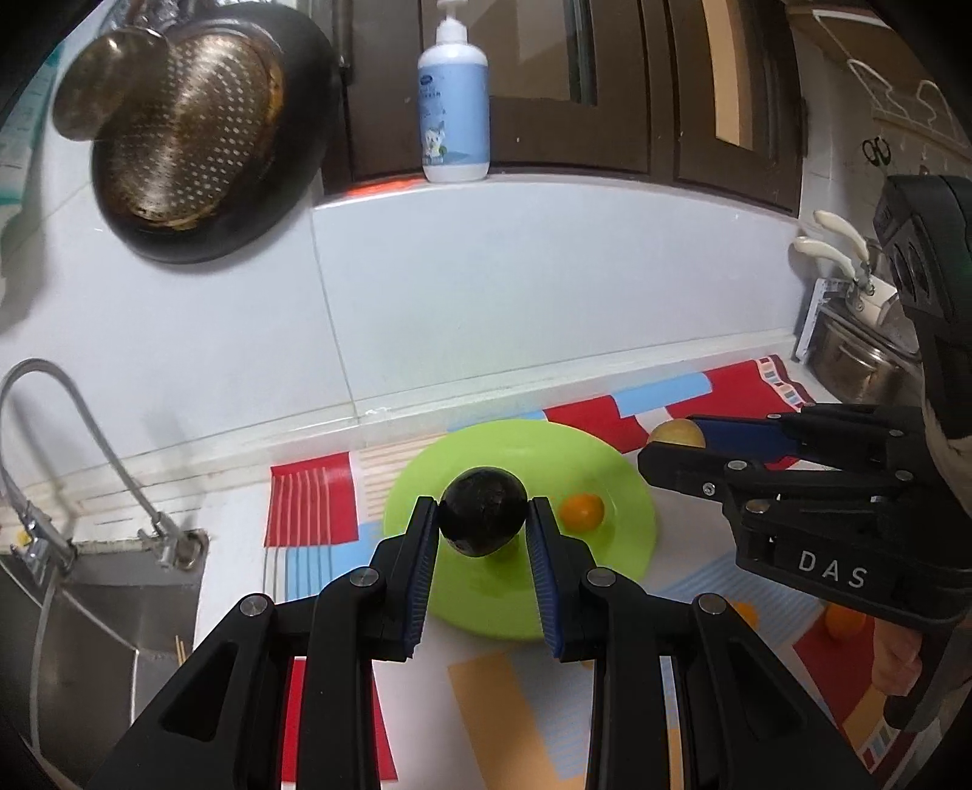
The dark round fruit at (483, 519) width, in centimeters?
I'd put it at 3 centimeters.

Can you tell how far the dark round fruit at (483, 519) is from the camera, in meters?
Roughly 0.11 meters.

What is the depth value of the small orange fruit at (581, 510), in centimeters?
Looks like 27 centimeters.

